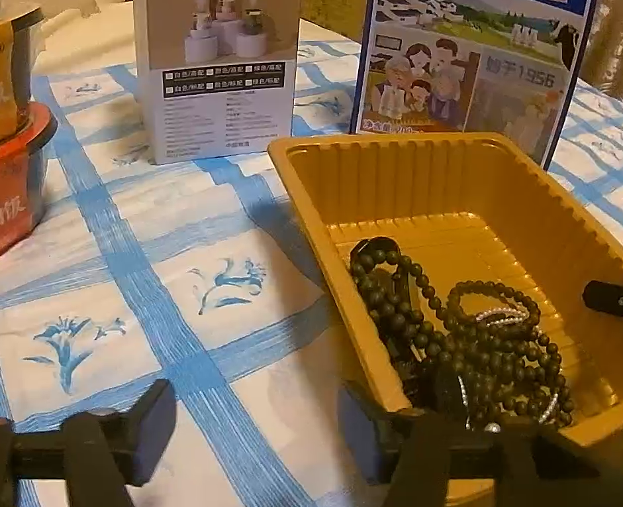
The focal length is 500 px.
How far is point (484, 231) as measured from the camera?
0.397 meters

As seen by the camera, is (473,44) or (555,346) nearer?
(555,346)

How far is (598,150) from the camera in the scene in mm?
593

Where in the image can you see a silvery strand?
(503,317)

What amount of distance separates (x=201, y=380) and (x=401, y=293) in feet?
0.400

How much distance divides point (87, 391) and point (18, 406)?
41mm

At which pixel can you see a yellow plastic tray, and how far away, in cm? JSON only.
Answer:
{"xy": [404, 161], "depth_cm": 37.5}

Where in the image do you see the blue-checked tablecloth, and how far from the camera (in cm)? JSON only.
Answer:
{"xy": [139, 280], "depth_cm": 31.1}

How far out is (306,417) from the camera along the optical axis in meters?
0.247

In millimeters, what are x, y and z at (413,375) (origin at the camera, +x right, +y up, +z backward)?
(52, -61, -241)

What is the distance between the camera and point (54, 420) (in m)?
0.221

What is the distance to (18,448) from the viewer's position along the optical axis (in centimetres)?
7.6

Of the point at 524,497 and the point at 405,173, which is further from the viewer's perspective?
the point at 405,173

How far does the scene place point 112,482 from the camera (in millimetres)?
67

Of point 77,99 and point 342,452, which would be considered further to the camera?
point 77,99

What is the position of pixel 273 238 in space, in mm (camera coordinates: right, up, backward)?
(-28, 11, -360)

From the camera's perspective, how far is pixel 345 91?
23.65 inches

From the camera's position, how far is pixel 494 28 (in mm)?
419

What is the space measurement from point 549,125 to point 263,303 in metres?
0.365

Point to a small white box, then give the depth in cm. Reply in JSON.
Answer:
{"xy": [215, 55], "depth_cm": 38.6}

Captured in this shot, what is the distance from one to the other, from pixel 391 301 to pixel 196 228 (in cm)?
16.5

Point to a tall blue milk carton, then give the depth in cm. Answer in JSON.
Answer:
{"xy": [477, 28], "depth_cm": 42.3}
